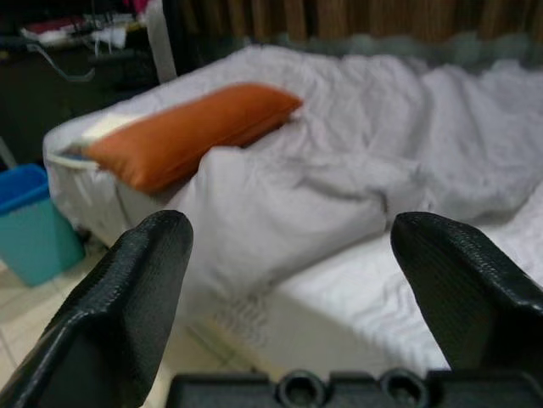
Range to the point at (433, 99)? Tell me briefly.
Answer:
About 82.3 centimetres.
Range to the point at (272, 183)? Tell me briefly.
Answer:
About 56.1 centimetres.
Range to the point at (306, 86)? Tell me briefly.
Answer:
About 104.3 centimetres.
Range to the point at (232, 125)? Tell me briefly.
Answer:
About 72.3 centimetres.
Range to the point at (430, 99)? Tell me briefly.
Answer:
About 82.4 centimetres.
Range to the point at (55, 143)? Tell me briefly.
Answer:
About 95.7 centimetres.
Using depth, how far is the point at (433, 99) from the point at (55, 143)? Tell me briefly.
Answer:
About 100.1 centimetres.
How far off is the point at (175, 177) from whoever took this picture? Tell me briefly.
Answer:
About 64.5 centimetres.
